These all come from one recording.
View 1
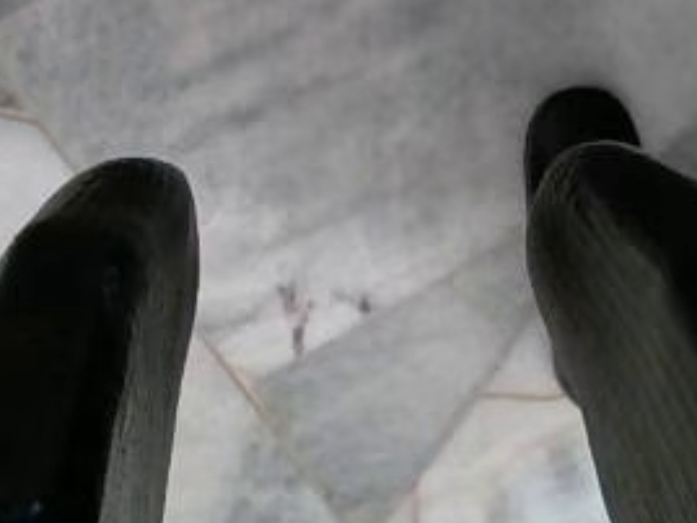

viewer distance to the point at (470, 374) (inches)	27.5
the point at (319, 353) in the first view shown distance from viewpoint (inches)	27.8
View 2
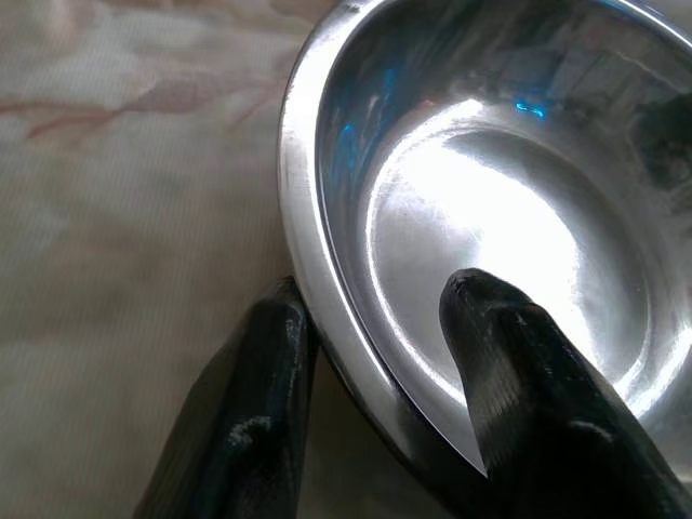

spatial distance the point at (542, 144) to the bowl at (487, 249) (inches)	2.4
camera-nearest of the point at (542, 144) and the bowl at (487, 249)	bowl at (487, 249)
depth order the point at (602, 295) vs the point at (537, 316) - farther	point at (602, 295)
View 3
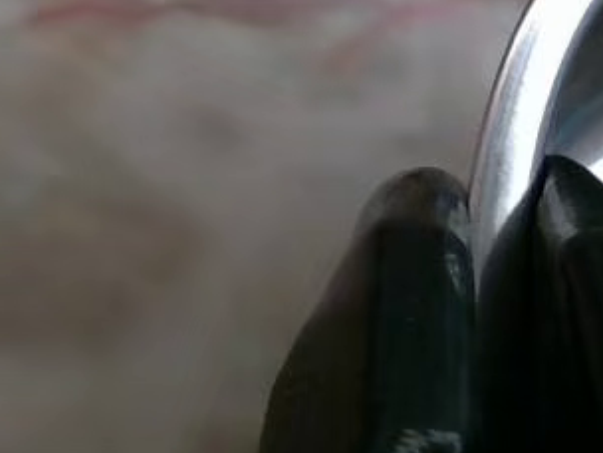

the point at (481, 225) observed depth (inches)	3.3
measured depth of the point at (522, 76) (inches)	3.5
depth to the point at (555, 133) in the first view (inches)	25.3
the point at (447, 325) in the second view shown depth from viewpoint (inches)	3.6
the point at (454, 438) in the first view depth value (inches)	27.8
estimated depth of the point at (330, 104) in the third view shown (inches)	6.3
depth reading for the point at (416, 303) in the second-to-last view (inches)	5.1
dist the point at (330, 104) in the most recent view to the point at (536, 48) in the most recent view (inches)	2.9
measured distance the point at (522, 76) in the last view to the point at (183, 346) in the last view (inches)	2.9
